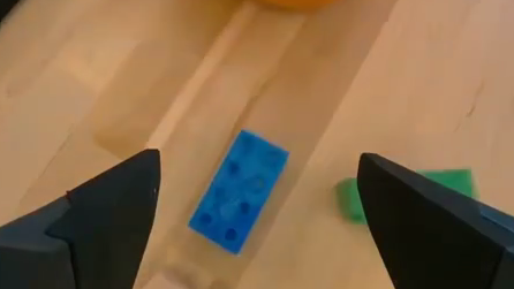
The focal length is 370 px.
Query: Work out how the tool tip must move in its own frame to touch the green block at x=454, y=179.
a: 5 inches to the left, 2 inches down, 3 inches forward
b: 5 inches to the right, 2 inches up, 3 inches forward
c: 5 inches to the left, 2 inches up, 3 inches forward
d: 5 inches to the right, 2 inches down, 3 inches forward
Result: d
